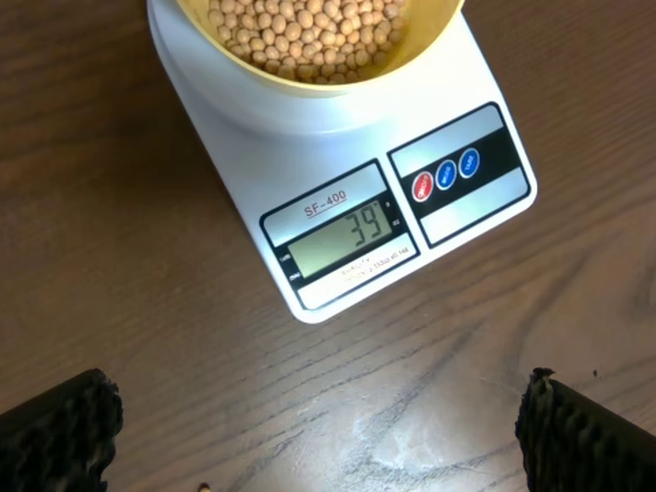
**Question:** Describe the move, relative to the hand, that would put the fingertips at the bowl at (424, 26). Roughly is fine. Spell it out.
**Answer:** four centimetres to the right, seven centimetres up, thirteen centimetres forward

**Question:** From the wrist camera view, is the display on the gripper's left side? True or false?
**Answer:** false

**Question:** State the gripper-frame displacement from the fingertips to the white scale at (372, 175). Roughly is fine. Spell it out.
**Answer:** two centimetres to the right, one centimetre up, fifteen centimetres forward

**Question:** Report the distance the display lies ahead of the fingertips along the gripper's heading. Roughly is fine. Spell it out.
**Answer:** fourteen centimetres

